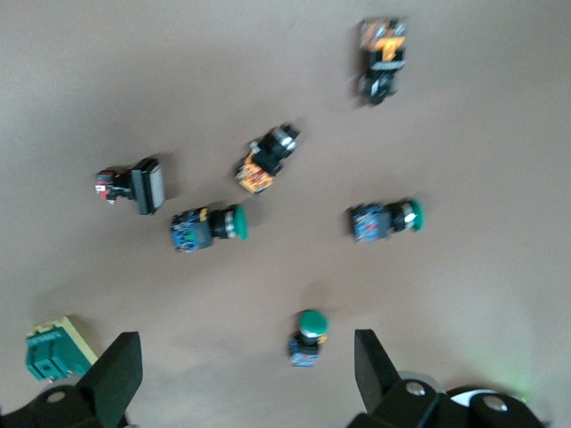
Does the end effector have to travel left to line up with the switch at pixel [55, 349]? Reply YES or NO. YES
Based on the hand-eye camera, up or down to aim at the switch at pixel [55, 349]? down
What's the forward offset of the switch at pixel [55, 349] from the fingertips along the tool axis? 9.7 in
